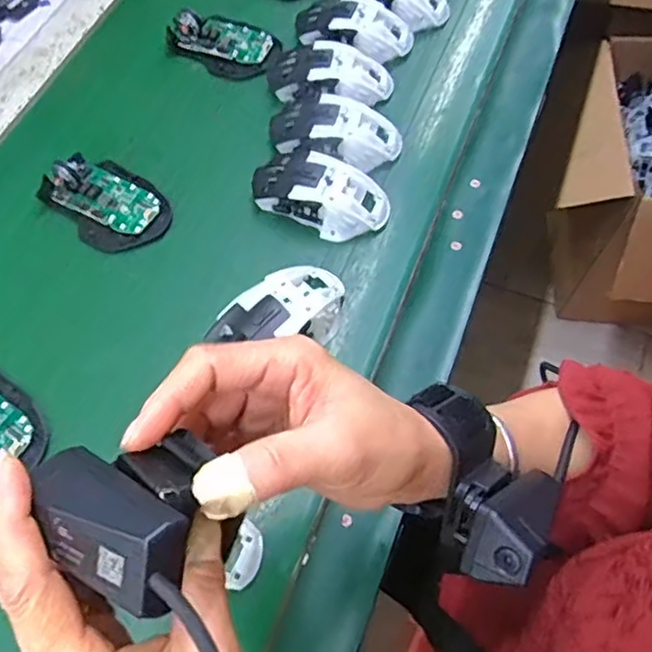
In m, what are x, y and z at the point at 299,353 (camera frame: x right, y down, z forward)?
(-0.011, 0.011, 0.260)

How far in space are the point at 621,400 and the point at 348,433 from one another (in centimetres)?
21.0

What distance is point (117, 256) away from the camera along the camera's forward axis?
0.517m

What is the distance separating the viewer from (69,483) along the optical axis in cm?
22.0

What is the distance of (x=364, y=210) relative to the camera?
515 mm

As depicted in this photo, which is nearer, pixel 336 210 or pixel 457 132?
pixel 336 210

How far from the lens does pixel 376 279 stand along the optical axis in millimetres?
507

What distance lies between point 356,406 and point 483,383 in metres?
1.009

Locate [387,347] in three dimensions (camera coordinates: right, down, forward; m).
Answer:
(0.047, 0.017, 0.487)

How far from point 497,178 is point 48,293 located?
15.33 inches

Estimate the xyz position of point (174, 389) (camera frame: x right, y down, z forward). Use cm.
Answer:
(-5.8, 2.4, 24.1)

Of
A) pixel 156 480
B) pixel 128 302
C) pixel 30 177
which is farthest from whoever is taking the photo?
pixel 30 177

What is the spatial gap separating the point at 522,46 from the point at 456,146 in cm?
15.8

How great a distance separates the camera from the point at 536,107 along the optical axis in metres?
0.589

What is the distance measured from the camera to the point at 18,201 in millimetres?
553

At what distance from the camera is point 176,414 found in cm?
24.0

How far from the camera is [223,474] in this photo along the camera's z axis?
23.1cm

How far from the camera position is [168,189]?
1.820 ft

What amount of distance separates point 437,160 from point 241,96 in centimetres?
19.5

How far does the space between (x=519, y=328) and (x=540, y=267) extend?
14.39 inches

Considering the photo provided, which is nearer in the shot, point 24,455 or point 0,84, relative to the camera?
point 24,455

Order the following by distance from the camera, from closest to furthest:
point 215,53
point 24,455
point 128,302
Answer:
point 24,455 < point 128,302 < point 215,53
